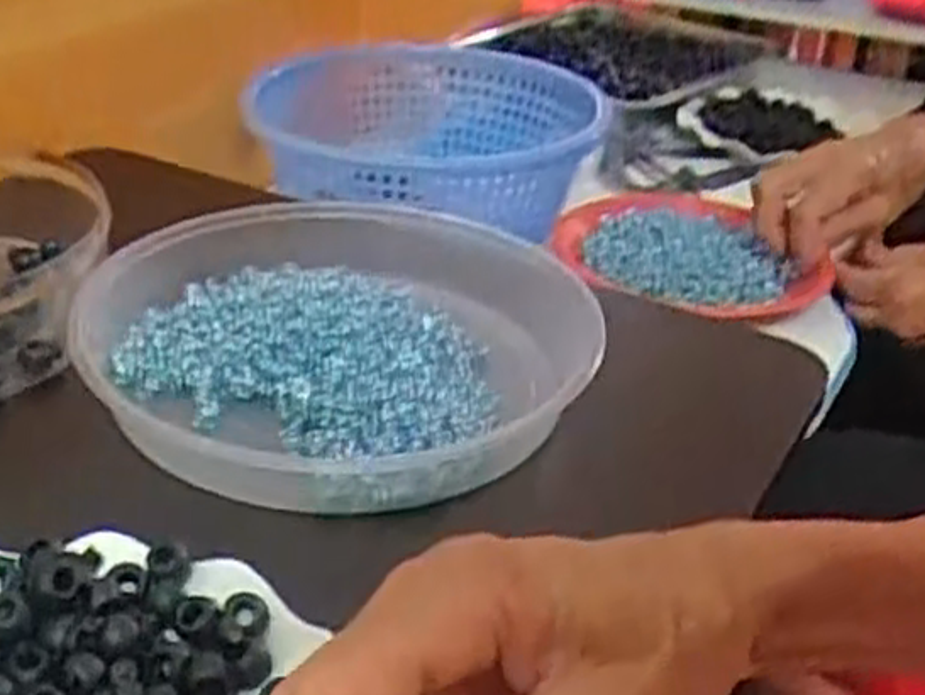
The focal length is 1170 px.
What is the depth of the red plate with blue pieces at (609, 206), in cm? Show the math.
Opposite edges: (557, 220), (831, 291)
Actual size ≈ 19.2 cm
Apparent size = √((831 - 557)² + (291 - 220)²) = 283 px
Depth = focal length · actual size / apparent size = 1170 · 19.2 / 283 = 79.4 cm
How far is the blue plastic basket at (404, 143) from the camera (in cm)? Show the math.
Opposite edges: (242, 91), (589, 155)
Actual size ≈ 26.5 cm
Apparent size = √((589 - 242)² + (155 - 91)²) = 353 px
Depth = focal length · actual size / apparent size = 1170 · 26.5 / 353 = 87.8 cm
